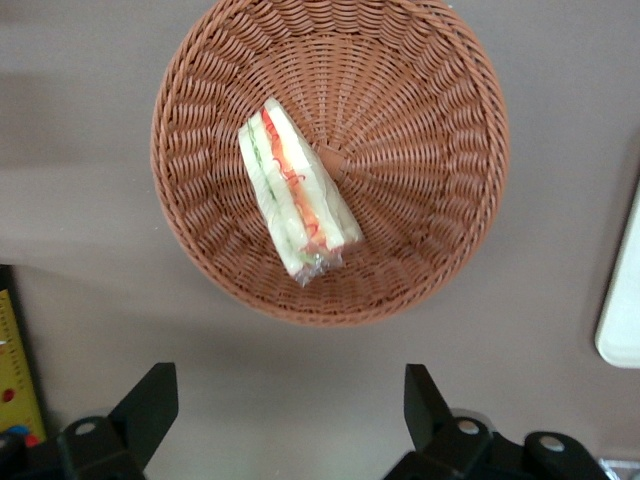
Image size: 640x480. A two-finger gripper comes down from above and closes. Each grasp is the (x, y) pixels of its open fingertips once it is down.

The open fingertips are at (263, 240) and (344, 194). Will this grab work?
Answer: Yes

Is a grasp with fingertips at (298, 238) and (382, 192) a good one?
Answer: No

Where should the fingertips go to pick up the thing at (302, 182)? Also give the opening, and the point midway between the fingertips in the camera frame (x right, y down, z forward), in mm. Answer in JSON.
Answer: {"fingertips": [[249, 236], [345, 171]], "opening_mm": 88, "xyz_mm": [-20, -30, 286]}

